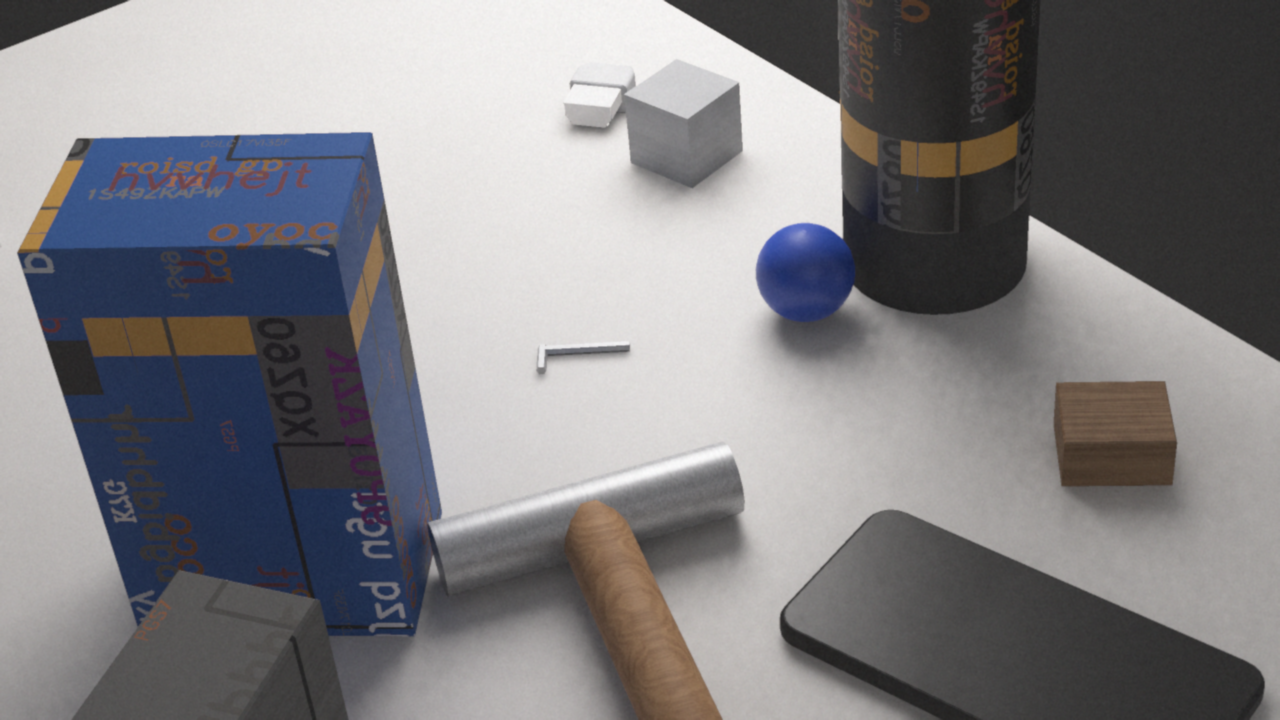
Input: What is the distance between the camera and the block at (1114, 433)?
1) 119.8 centimeters
2) 191.8 centimeters
3) 74.8 centimeters
4) 46.7 centimeters
Output: 3) 74.8 centimeters
Input: Estimate depth: the phone at (1000, 636).
1) 15.1 centimeters
2) 25.1 centimeters
3) 69.4 centimeters
4) 41.7 centimeters
Output: 3) 69.4 centimeters
Input: Tell me the distance between the ball at (805, 272) and the phone at (1000, 636).
1) 147.7 centimeters
2) 18.6 centimeters
3) 74.0 centimeters
4) 37.1 centimeters
Output: 2) 18.6 centimeters
Input: I want the one farther from the camera, the ball at (805, 272) or point (302, 619).
1) point (302, 619)
2) the ball at (805, 272)
Output: 2) the ball at (805, 272)
Input: How far does point (302, 619) sit from the block at (1114, 433)?
1) 36.0 centimeters
2) 63.6 centimeters
Output: 1) 36.0 centimeters
Input: Depth estimate for point (1024, 21), please.
1) 19.1 centimeters
2) 38.5 centimeters
3) 77.5 centimeters
4) 155.9 centimeters
Output: 3) 77.5 centimeters
Input: Work out how far point (18, 698) is from the camera's viewpoint.
1) 210.8 centimeters
2) 123.0 centimeters
3) 41.9 centimeters
4) 71.7 centimeters
Output: 4) 71.7 centimeters
Input: distance from camera to the hammer at (606, 561)?
1) 71.2 centimeters
2) 127.1 centimeters
Output: 1) 71.2 centimeters
